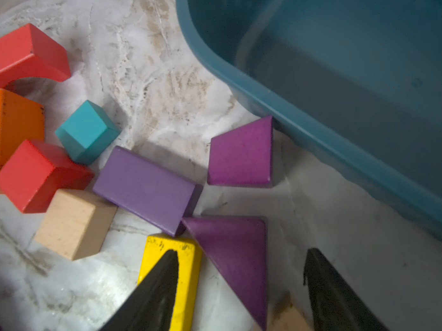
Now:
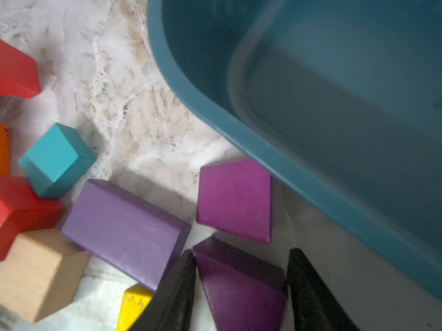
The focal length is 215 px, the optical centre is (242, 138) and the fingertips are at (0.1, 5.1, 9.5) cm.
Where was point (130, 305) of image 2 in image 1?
[152, 246]
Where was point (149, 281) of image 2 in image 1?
[168, 227]
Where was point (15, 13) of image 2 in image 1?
[47, 9]
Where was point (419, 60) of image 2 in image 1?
[401, 47]
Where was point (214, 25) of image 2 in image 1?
[225, 15]
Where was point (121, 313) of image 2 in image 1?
[145, 253]
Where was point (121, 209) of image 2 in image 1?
[144, 170]
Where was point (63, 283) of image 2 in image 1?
[94, 231]
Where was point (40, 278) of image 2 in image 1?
[77, 224]
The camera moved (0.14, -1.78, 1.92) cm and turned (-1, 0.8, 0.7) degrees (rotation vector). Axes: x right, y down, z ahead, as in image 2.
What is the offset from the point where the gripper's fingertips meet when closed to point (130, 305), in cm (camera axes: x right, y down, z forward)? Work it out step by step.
Same point in image 1: (152, 246)
Lens distortion: small
Without the rotation = (152, 246) rotated by (1, -0.8, -0.7) degrees = (151, 243)
Disparity in y = 243 − 305 = -62 px
Pixels from centre = 243 − 138 = 105 px
Depth = (focal length × move down − pixels from centre × move ahead) ÷ disparity = (215 × (-1.78) − 105 × 1.92) ÷ (-62) = (-382.7 − 201.6) ÷ (-62) = -584.3 ÷ (-62) = 9.4 cm
Right of the camera ≈ -4.9 cm
Down from the camera ≈ 6.9 cm
From the fingertips = (right, down, depth) − fingertips = (-4.9, 6.9, 9.4) − (0.1, 5.1, 9.5) = (-5.0, 1.8, -0.1) cm
Between the fingers? maybe
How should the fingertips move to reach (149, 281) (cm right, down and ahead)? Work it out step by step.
Same point in image 1: (168, 227)
Lens distortion: small
Without the rotation = (168, 227) rotated by (1, -0.8, -0.7) degrees = (166, 224)
Disparity in y = 224 − 281 = -57 px
Pixels from centre = 224 − 138 = 86 px
Depth = (focal length × move down − pixels from centre × move ahead) ÷ disparity = (215 × (-1.78) − 86 × 1.92) ÷ (-57) = (-382.7 − 165.12) ÷ (-57) = -547.82 ÷ (-57) = 9.6 cm
Right of the camera ≈ -4.2 cm
Down from the camera ≈ 6.0 cm
From the fingertips = (right, down, depth) − fingertips = (-4.2, 6.0, 9.6) − (0.1, 5.1, 9.5) = (-4.3, 0.9, 0.1) cm
Between the fingers? maybe
